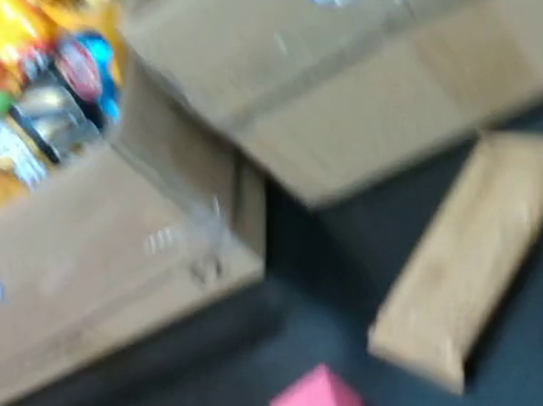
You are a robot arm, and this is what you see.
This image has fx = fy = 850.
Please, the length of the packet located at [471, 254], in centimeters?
14.4 cm, roughly.
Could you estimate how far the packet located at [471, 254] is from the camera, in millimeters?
It's roughly 431 mm from the lens.
